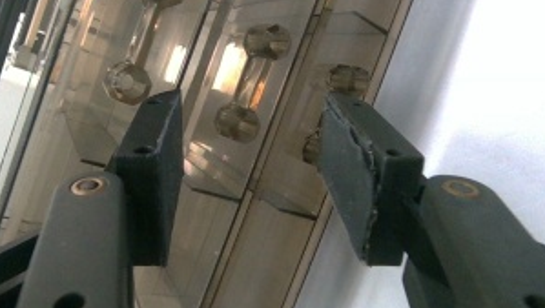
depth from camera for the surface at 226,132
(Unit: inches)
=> 4.6 in.
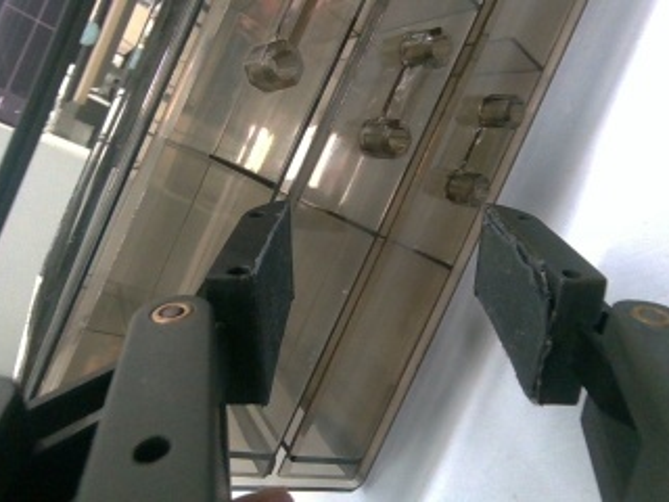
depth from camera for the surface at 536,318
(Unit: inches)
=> 3.1 in.
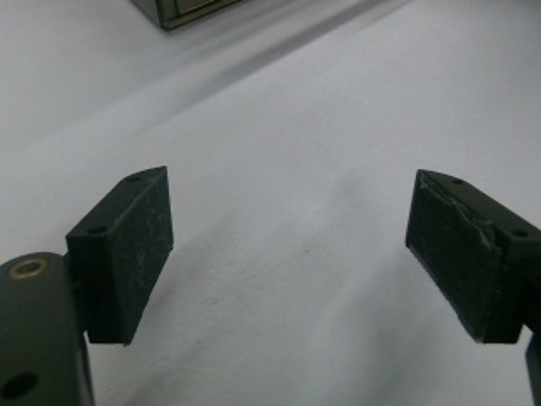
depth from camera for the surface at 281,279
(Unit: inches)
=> 4.7 in.
